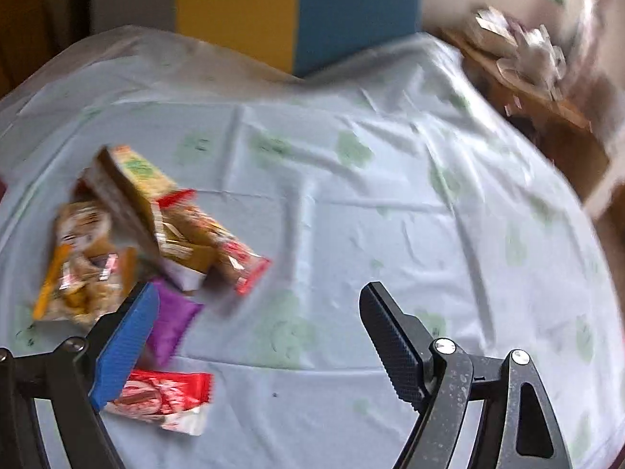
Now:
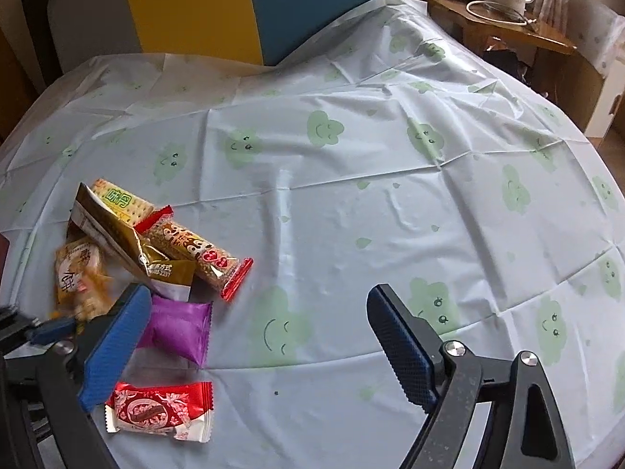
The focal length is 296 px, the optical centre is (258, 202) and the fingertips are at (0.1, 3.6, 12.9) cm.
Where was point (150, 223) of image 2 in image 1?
[171, 201]
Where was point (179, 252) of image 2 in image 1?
[197, 237]
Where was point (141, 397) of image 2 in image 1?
[133, 379]
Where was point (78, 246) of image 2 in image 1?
[86, 208]
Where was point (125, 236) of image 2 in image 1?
[142, 208]
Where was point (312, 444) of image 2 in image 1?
[303, 450]
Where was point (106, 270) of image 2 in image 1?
[114, 238]
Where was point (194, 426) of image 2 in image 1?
[186, 418]
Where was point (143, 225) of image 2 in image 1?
[163, 202]
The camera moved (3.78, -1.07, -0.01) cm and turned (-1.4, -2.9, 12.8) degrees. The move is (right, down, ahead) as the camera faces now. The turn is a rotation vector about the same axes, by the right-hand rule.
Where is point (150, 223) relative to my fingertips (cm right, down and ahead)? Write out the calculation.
In image 1: (171, 201)
Lens distortion: too large to triangulate
Depth ≈ 27.0 cm
Right of the camera ≈ -10.3 cm
Down from the camera ≈ 2.0 cm
Offset = (right, down, depth) - fingertips = (-10.3, 2.0, 27.0) - (0.1, 3.6, 12.9) = (-10.4, -1.6, 14.1) cm
Between the fingers? no
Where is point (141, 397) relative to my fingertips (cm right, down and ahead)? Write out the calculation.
In image 1: (133, 379)
Lens distortion: too large to triangulate
Depth ≈ 17.3 cm
Right of the camera ≈ -8.8 cm
Down from the camera ≈ 14.5 cm
Offset = (right, down, depth) - fingertips = (-8.8, 14.5, 17.3) - (0.1, 3.6, 12.9) = (-8.9, 10.9, 4.4) cm
Between the fingers? no
